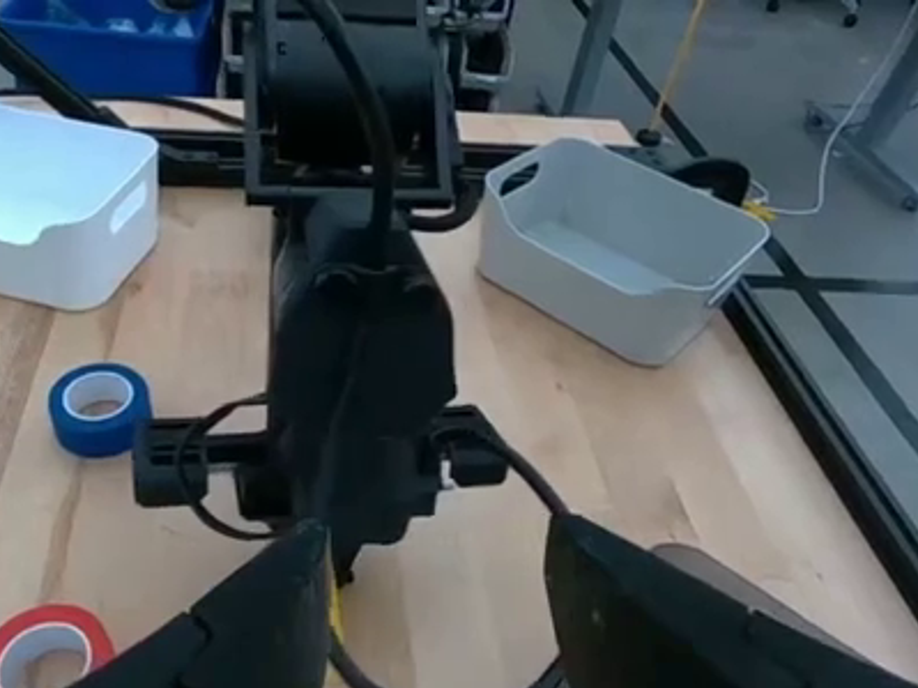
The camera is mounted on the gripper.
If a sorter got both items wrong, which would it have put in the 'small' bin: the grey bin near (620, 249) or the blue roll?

The grey bin.

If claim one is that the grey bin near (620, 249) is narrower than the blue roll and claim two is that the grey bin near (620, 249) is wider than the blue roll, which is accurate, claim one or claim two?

Claim two.

